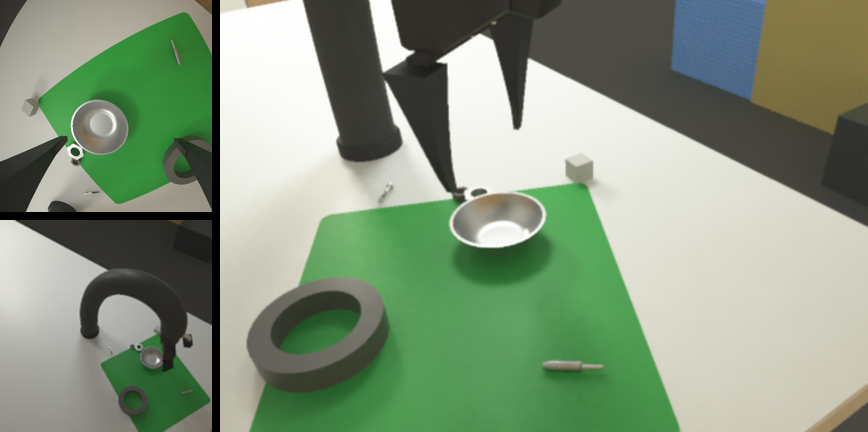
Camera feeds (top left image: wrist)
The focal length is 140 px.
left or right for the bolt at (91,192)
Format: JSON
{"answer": "left"}
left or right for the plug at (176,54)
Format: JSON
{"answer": "right"}
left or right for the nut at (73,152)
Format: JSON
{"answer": "left"}
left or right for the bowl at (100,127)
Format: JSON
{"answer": "left"}
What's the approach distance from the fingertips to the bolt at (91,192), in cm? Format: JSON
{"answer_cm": 11.8}
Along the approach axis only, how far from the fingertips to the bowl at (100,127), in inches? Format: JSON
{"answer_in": 4.8}
